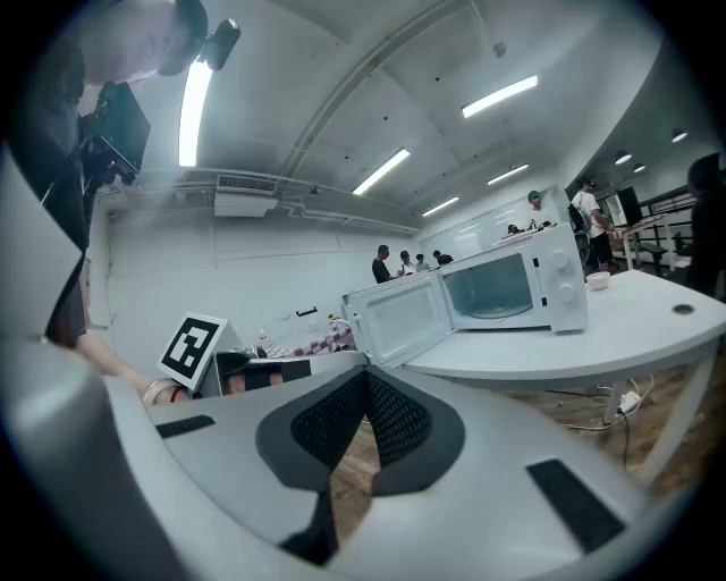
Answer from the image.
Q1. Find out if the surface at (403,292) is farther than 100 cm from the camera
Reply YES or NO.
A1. NO

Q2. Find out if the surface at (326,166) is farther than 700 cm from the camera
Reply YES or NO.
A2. NO

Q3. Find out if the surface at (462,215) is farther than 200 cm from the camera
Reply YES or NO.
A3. YES

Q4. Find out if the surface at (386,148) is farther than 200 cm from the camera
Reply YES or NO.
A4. YES

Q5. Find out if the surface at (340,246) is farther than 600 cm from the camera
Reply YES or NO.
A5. NO

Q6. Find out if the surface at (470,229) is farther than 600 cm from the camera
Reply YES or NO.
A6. NO

